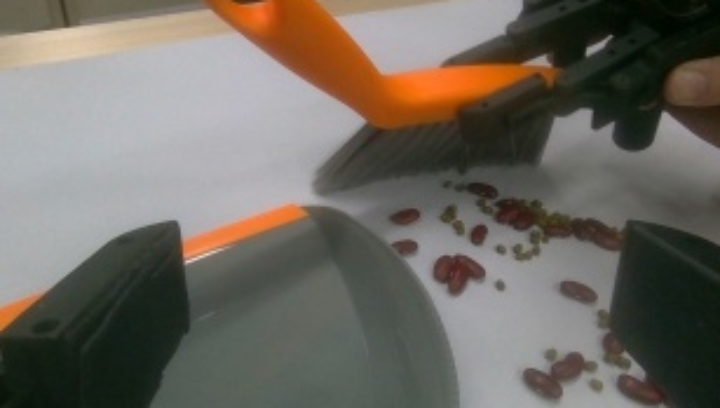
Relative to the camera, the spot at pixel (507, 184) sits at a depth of 29.5 cm.
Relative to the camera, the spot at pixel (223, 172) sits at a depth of 26.6 cm.
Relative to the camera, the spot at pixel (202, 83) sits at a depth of 33.3 cm.
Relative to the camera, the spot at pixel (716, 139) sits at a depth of 27.2 cm.
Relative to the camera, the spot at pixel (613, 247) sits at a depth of 26.5 cm.
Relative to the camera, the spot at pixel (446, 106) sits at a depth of 22.5 cm.
